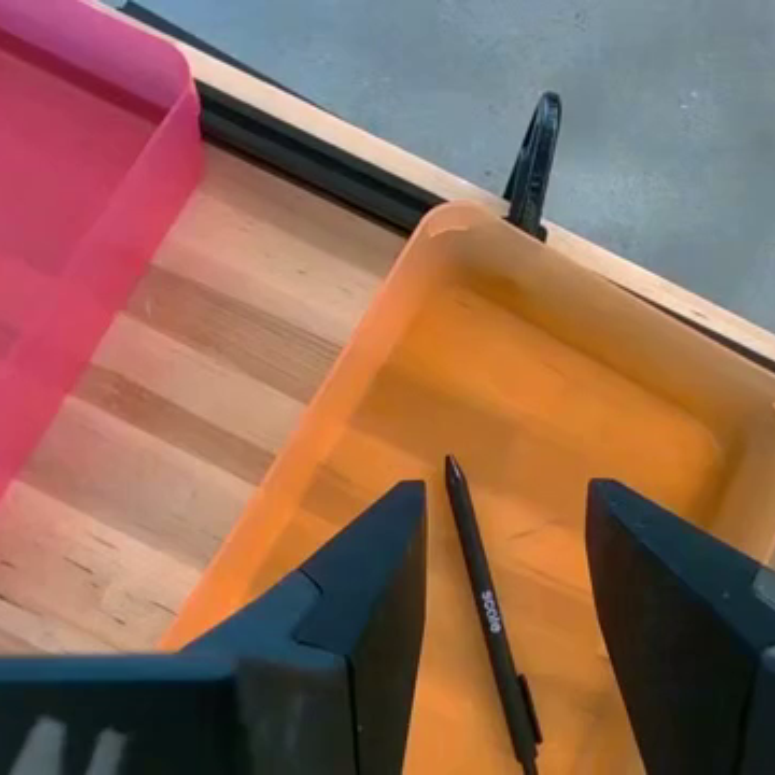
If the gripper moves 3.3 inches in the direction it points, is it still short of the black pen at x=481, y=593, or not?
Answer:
Yes
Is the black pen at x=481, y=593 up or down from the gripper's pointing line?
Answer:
Down
